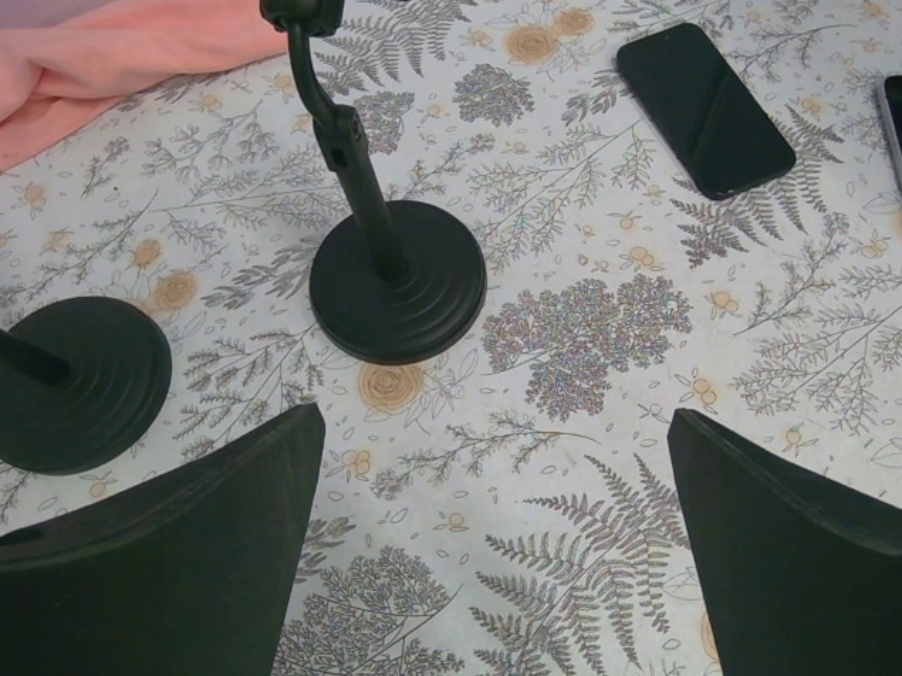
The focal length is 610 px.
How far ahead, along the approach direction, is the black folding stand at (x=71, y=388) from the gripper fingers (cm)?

12.7 centimeters.

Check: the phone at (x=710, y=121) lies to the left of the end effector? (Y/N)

N.

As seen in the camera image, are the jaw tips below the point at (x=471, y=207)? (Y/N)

Y.

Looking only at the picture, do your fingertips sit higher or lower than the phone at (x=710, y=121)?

Lower.

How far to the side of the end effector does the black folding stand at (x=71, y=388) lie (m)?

Left 0.256 meters.

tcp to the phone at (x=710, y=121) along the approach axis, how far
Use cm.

31.5 centimeters.

